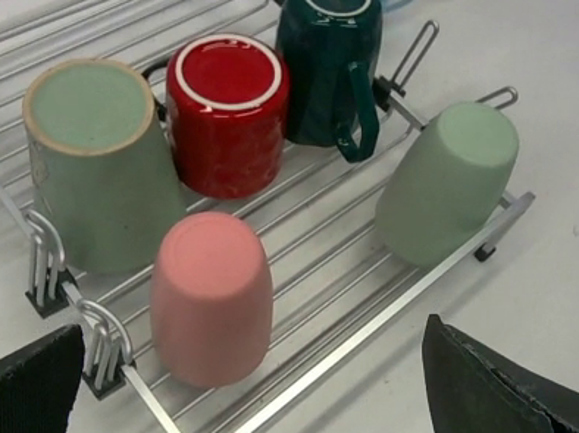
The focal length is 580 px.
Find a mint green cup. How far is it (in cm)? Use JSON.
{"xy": [106, 187], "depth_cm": 32.8}
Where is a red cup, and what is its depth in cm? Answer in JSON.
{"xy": [227, 81], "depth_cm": 37.2}
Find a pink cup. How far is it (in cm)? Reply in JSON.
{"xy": [210, 289], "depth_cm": 28.0}
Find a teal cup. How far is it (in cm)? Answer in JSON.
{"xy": [328, 40], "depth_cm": 38.0}
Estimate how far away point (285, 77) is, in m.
0.385
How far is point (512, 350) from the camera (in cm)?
45.6
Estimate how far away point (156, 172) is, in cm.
35.4
